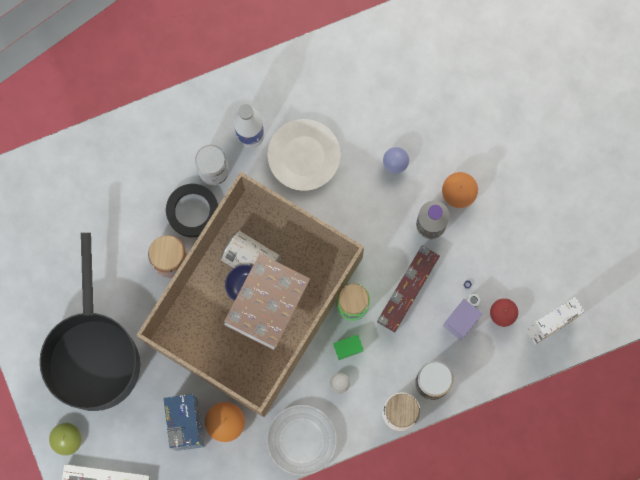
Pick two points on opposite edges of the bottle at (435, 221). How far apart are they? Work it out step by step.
Physical span ≈ 6.3 cm
Endpoints: (419, 213), (446, 226)
Span in pixels = √((446 - 419)² + (226 - 213)²) = 30 px
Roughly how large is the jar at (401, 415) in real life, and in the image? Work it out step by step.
Physical span ≈ 7.6 cm
Endpoints: (401, 393), (401, 430)
Span in pixels = 430 - 393 = 37 px
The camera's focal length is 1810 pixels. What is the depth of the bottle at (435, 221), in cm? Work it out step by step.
Distance = focal length × physical span / span in pixels = 1810 × 6.3 / 30 = 380.1 cm
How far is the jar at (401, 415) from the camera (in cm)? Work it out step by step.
Distance = focal length × physical span / span in pixels = 1810 × 7.6 / 37 = 371.8 cm
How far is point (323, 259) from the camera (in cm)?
388.8
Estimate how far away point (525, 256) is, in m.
3.890
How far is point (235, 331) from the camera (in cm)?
373.5
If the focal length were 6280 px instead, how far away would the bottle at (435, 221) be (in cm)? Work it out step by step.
Distance = focal length × physical span / span in pixels = 6280 × 6.3 / 30 = 1318.8 cm
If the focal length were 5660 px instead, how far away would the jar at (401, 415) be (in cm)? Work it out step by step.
Distance = focal length × physical span / span in pixels = 5660 × 7.6 / 37 = 1162.6 cm
